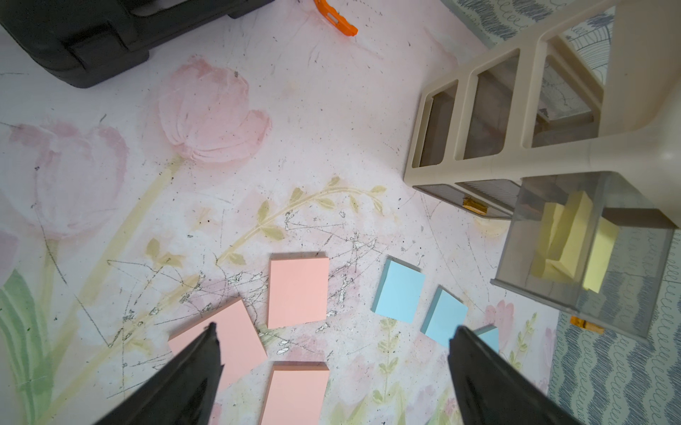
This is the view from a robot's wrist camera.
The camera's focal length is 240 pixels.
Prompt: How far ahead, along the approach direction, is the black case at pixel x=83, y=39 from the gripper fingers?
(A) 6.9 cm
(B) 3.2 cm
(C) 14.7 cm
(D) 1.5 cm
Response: (C) 14.7 cm

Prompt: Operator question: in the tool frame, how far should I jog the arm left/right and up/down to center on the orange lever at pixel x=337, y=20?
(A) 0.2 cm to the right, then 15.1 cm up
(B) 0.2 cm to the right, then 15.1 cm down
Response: (A) 0.2 cm to the right, then 15.1 cm up

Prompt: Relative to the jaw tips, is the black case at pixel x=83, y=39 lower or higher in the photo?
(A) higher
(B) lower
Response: (A) higher

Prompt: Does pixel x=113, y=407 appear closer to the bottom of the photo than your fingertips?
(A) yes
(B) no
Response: (A) yes

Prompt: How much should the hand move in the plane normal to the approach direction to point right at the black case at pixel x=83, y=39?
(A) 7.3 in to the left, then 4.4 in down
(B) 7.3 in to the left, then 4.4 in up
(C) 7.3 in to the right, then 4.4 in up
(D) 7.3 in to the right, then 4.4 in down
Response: (B) 7.3 in to the left, then 4.4 in up

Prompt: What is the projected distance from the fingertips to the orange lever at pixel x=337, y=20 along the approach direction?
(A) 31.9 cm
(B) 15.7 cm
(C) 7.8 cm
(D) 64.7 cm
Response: (A) 31.9 cm

